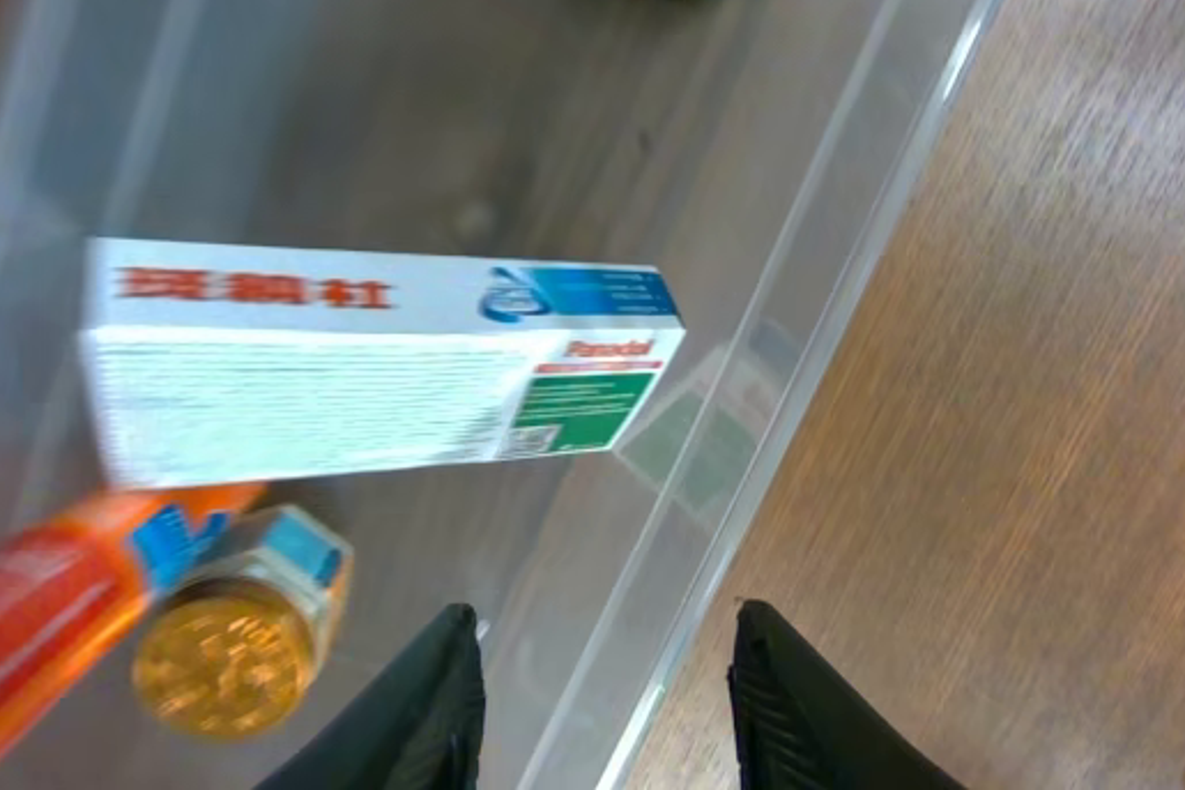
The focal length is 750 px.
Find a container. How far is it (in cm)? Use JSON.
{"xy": [511, 109], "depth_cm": 20.8}
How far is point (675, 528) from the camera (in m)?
0.24
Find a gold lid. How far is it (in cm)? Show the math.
Pixel: (222, 666)
Endpoints: (134, 664), (311, 664)
Apparent size = 311 − 134 = 177 px
Actual size ≈ 3.9 cm
Distance = focal length × actual size ÷ apparent size = 750 × 3.9 ÷ 177 = 16.5 cm
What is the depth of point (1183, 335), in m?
0.26
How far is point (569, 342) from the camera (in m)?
0.17
